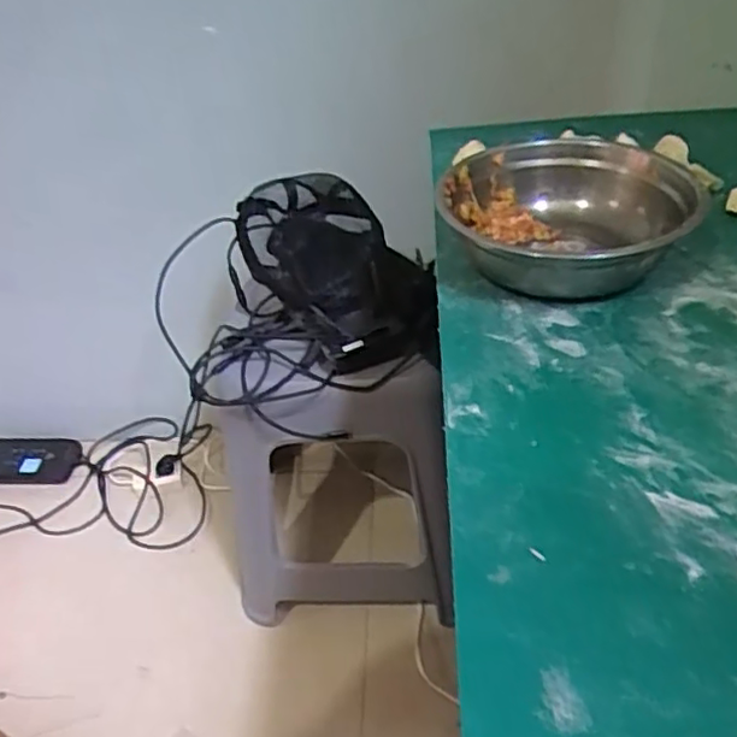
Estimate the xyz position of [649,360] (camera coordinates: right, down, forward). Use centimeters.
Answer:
(19.3, -0.5, 49.1)

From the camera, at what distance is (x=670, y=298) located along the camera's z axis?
1.794 feet

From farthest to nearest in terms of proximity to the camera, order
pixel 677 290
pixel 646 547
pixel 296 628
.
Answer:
pixel 296 628
pixel 677 290
pixel 646 547

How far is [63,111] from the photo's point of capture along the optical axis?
1063 millimetres

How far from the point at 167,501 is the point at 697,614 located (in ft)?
3.649

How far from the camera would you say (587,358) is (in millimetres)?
496

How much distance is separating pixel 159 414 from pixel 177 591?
367 millimetres

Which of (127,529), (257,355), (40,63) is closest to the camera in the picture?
(257,355)

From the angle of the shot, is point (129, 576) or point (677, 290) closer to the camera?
point (677, 290)

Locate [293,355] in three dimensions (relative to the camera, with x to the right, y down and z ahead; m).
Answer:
(-0.095, -0.016, 0.902)

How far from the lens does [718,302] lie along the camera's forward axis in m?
0.535

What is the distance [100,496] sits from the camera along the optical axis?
1345 mm

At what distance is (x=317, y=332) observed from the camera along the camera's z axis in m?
0.889

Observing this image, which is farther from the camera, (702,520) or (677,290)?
(677,290)

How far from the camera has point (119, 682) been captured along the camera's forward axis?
1111 millimetres

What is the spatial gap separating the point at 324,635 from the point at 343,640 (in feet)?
0.104

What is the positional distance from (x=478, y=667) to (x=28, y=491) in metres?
1.244

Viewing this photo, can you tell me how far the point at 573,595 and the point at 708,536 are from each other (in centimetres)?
8.4

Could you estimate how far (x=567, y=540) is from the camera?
384 mm

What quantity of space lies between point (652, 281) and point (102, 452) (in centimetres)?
115.9

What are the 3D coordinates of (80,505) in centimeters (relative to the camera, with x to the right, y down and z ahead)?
(-53.8, 25.5, 133.6)

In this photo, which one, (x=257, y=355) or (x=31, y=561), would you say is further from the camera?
(x=31, y=561)

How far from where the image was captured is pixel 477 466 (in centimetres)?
43.0
